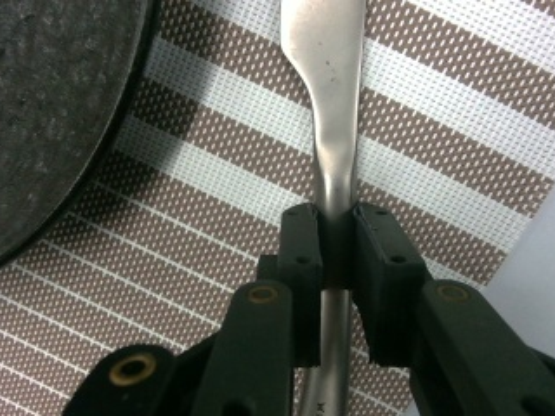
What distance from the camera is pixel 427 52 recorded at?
0.10m

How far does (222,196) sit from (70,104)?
0.156 ft

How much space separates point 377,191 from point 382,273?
0.04m

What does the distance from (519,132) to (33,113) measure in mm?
134

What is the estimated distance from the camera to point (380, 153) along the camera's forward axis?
0.355 ft

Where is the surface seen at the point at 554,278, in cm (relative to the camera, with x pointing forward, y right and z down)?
(10.7, 8.4, 2.1)

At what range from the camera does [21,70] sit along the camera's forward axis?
106 mm

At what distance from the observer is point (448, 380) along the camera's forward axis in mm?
55

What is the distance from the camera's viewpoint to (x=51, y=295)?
0.14 m

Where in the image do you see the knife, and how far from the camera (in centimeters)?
(330, 130), 9.0 centimeters

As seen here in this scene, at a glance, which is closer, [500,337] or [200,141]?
[500,337]

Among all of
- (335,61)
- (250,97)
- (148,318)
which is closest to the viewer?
(335,61)

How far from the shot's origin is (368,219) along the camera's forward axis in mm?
87

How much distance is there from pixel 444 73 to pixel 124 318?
0.425 feet

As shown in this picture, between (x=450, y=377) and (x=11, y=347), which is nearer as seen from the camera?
(x=450, y=377)

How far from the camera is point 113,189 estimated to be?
0.12 metres

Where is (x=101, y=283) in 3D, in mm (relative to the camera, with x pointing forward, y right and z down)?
(133, -60, 26)

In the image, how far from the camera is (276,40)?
106 millimetres
